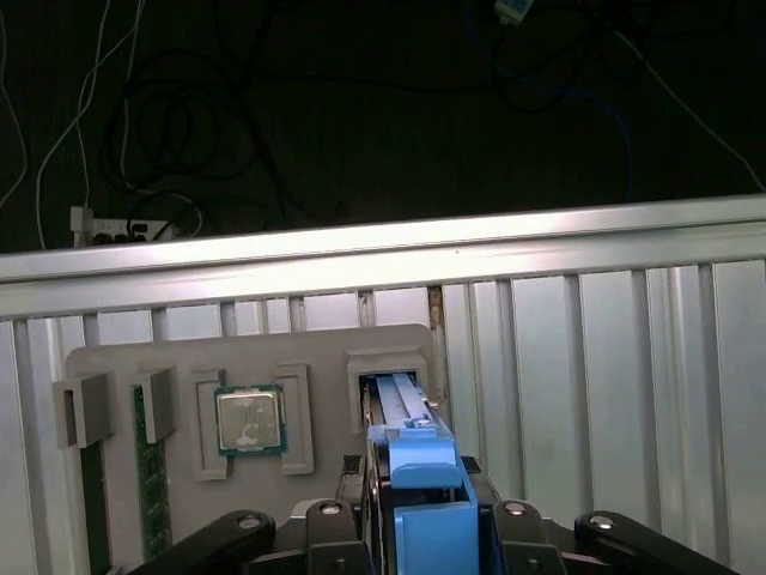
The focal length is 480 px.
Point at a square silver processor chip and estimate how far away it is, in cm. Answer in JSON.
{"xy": [248, 410], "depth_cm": 25.2}
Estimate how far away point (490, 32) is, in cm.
108.8
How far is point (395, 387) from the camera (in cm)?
21.3
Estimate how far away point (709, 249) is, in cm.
27.4
